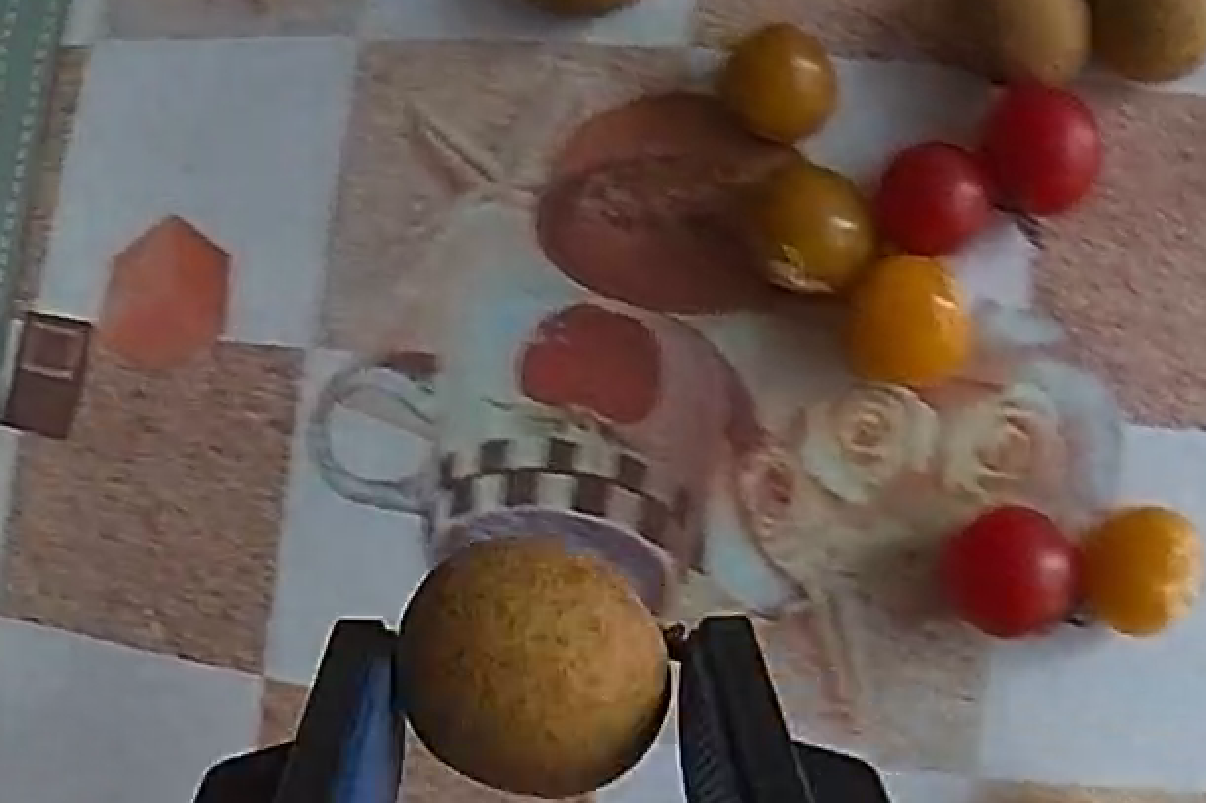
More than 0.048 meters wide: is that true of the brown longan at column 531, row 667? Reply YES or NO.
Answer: NO.
